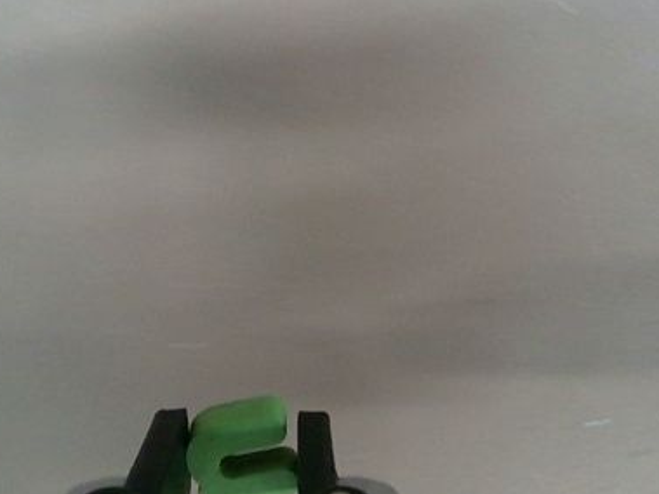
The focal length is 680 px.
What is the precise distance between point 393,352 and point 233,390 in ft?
0.188

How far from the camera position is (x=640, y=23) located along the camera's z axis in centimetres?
16.2

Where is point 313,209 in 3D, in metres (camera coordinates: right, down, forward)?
(-0.005, -0.011, 0.197)

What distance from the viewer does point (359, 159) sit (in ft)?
0.617

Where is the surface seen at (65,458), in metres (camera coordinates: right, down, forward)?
(-0.103, 0.082, 0.261)

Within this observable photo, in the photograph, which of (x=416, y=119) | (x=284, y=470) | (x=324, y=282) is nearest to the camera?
(x=284, y=470)

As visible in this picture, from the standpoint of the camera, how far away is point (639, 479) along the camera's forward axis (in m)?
0.219

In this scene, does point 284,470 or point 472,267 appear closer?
point 284,470

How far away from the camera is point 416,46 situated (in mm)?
172

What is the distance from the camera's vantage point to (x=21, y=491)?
10.78 inches

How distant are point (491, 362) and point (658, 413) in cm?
5.0

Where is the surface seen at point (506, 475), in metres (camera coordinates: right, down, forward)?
(0.057, 0.073, 0.227)

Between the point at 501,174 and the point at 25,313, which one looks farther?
the point at 25,313

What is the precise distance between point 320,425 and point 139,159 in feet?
0.318

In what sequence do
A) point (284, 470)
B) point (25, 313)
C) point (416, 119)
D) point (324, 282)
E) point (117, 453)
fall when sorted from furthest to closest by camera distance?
1. point (117, 453)
2. point (25, 313)
3. point (324, 282)
4. point (416, 119)
5. point (284, 470)

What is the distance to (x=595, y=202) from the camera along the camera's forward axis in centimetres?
18.3

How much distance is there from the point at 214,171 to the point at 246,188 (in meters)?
0.011

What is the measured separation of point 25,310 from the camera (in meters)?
0.232

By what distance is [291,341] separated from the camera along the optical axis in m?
0.219

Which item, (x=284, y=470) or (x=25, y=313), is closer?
(x=284, y=470)

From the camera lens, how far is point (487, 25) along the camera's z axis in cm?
16.7

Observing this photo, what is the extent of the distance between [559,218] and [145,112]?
120mm

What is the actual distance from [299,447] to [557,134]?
10.2 cm
